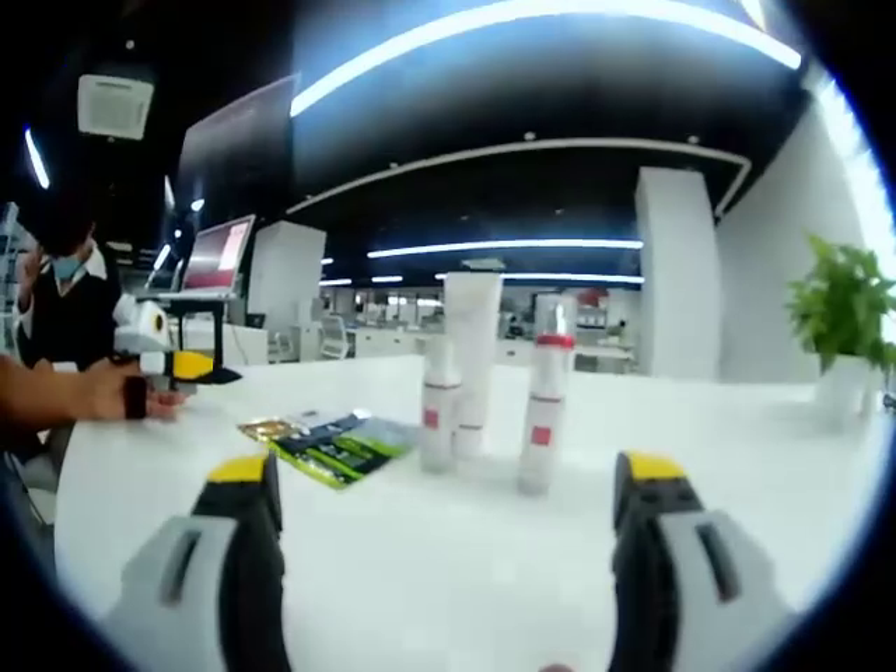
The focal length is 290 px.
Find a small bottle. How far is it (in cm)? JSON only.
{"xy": [440, 374], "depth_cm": 23.8}
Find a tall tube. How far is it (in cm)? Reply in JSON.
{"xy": [471, 293], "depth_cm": 28.1}
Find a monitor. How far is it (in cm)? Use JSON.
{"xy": [219, 245], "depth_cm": 70.3}
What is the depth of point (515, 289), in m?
5.720
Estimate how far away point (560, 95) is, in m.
1.656
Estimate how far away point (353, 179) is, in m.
3.336
